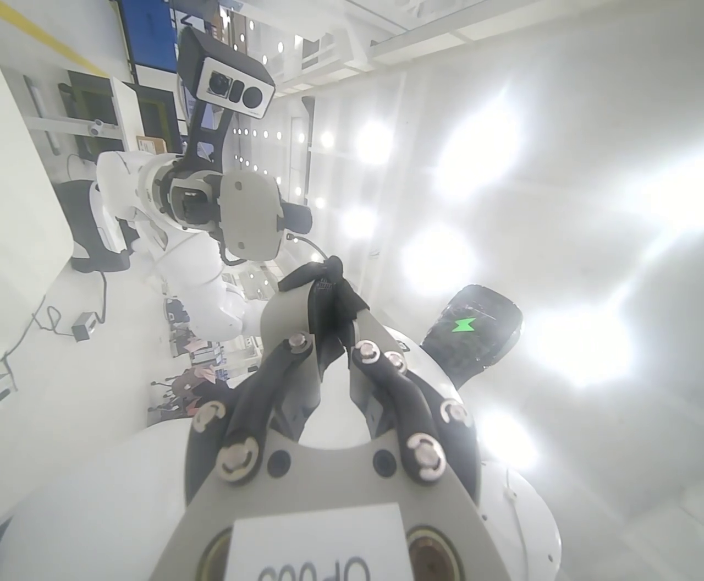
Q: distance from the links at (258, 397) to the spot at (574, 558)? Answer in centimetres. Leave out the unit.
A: 541.8
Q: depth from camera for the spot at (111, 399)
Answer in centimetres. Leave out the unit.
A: 222.9
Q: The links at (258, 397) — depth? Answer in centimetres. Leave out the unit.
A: 7.3
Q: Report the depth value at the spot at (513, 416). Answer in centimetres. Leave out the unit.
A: 355.8
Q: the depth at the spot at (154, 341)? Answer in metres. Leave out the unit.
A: 3.682
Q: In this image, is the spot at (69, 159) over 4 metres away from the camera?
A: No.
